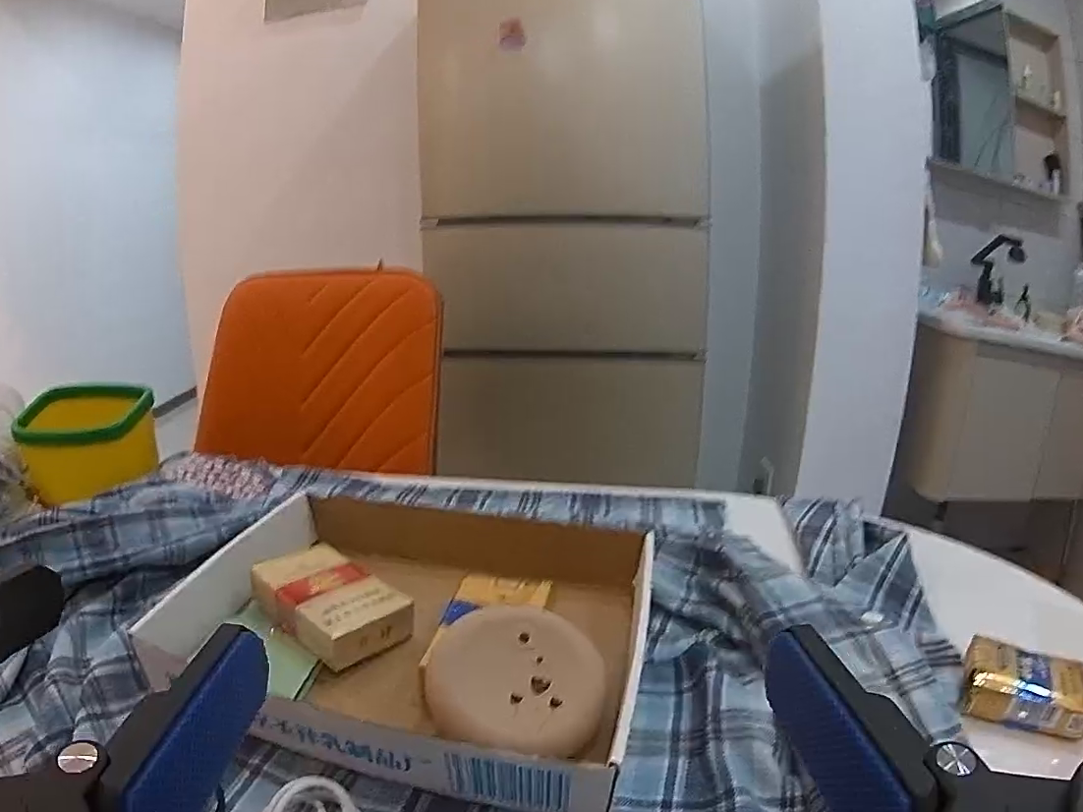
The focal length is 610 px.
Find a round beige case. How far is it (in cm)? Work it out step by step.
Location: (514, 680)
Edge pixels: (428, 663), (605, 692)
Size in the image = √((605 − 428)² + (692 − 663)²) = 179 px
Physical size ≈ 8.0 cm
Depth = focal length × physical size ÷ size in the image = 610 × 8.0 ÷ 179 = 27.3 cm
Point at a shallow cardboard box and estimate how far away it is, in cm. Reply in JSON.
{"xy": [367, 702], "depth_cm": 27.5}
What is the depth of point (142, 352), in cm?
287.6
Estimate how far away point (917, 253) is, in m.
0.992
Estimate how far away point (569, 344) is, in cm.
107.9
